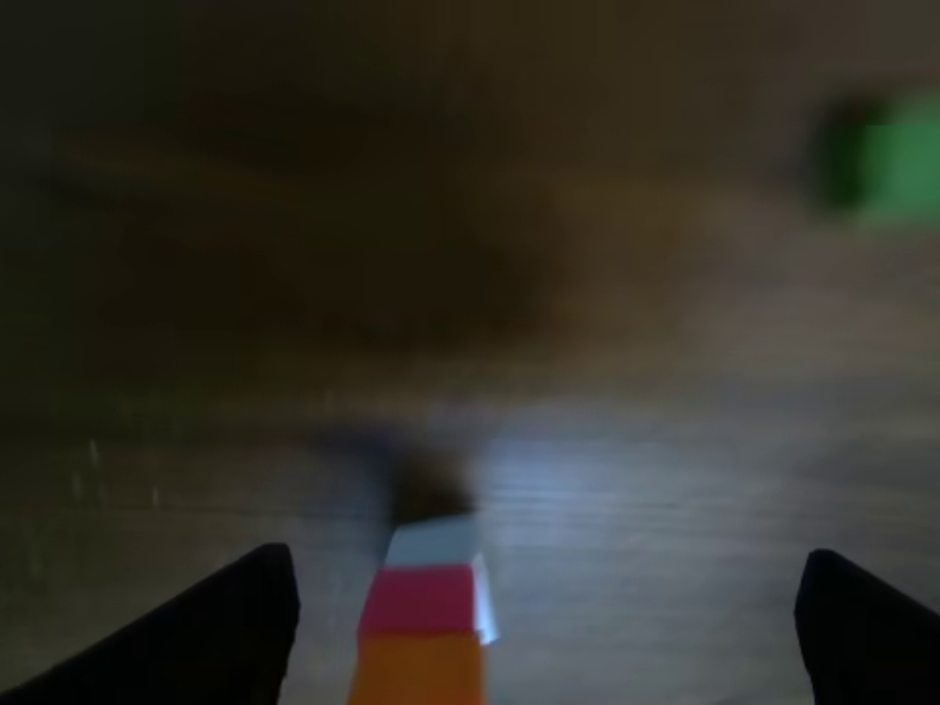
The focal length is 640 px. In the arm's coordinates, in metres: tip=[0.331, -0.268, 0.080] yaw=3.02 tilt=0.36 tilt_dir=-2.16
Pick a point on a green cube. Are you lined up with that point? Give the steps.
Green cube: pixel (911, 143)
Spot straight below the gripper: (508, 433)
Error right in the image: about 0.099 m
Error up in the image: about 0.079 m
Image right, in the arm's axes = (cos(yaw), sin(yaw)) = (cos(3.02), sin(3.02)) = (-0.993, 0.121)
Image up, in the arm's axes = (-sin(yaw), cos(yaw)) = (-0.121, -0.993)
Move = error right * image right + error up * image up = 0.099 * (-0.993, 0.121) + 0.079 * (-0.121, -0.993) = (-0.108, -0.066) m
New position = tip + move = (0.331, -0.268) + (-0.108, -0.066) = (0.223, -0.334) m
Distance to move = sqrt((-0.108)^2 + (-0.066)^2) = 0.127 m
Lined up (within 0.02 m)? 0.127 >= 0.02, so no
